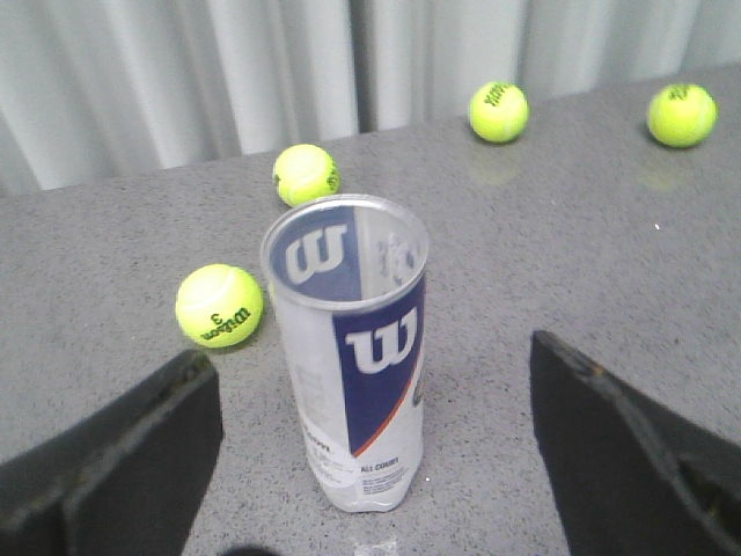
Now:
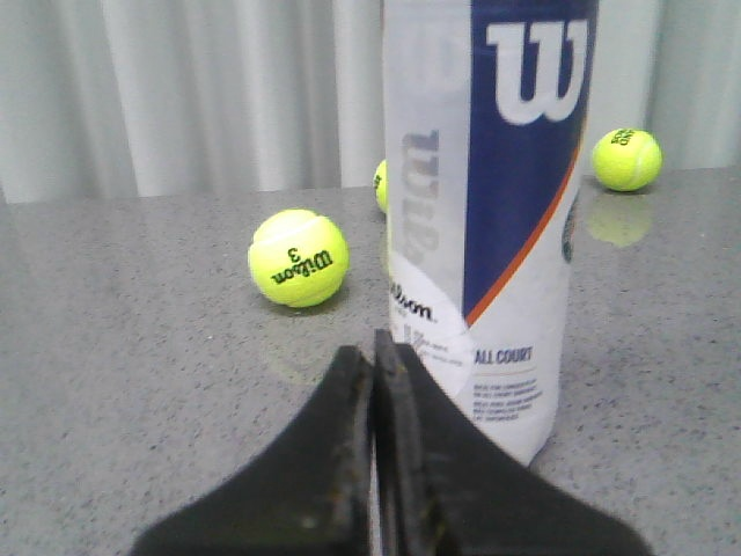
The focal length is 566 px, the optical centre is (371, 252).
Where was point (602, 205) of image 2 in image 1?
[479, 165]
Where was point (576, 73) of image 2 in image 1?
[411, 338]
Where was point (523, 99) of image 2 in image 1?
[375, 361]
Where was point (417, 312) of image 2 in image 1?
[319, 445]
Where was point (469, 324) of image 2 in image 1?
[355, 456]
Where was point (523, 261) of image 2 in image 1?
[387, 425]
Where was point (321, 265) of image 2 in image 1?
[241, 320]
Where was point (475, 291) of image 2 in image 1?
[357, 443]
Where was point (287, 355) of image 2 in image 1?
[220, 398]
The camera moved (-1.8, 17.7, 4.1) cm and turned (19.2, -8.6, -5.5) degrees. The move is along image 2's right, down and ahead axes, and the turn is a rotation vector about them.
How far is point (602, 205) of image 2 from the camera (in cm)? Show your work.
Match in image 1: (479, 165)
Lens distortion: small
With the camera's turn undone = (479, 165) rotated by (-19.2, 8.6, 5.5) degrees = (571, 373)
Shift in y = 373 - 205 = 168 px
Pixels from centre = 373 - 252 = 121 px
Depth = (focal length · move down - pixels from centre · move ahead) / shift = (566 · 17.7 - 121 · 4.1) / 168 = (10018.2 - 496.1) / 168 = 9522.1 / 168 = 56.7 cm
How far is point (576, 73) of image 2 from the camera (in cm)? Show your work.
Match in image 1: (411, 338)
Lens distortion: small
With the camera's turn undone = (411, 338) rotated by (-19.2, 8.6, 5.5) degrees = (489, 564)
Shift in y = 564 - 73 = 491 px
Pixels from centre = 564 - 252 = 312 px
Depth = (focal length · move down - pixels from centre · move ahead) / shift = (566 · 17.7 - 312 · 4.1) / 491 = (10018.2 - 1279.2) / 491 = 8739 / 491 = 17.8 cm
